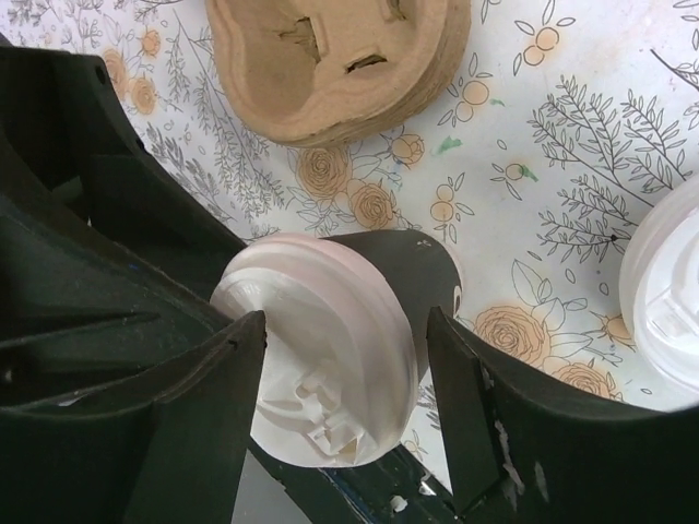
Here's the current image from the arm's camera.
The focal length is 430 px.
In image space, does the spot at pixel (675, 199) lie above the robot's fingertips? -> Yes.
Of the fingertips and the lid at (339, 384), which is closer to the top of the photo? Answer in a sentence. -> The fingertips are nearer the top of the photo than the lid at (339, 384).
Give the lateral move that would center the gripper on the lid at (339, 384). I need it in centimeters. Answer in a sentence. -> The horizontal offset in the image from the tool tip to the lid at (339, 384) is 0.2 centimetres left.
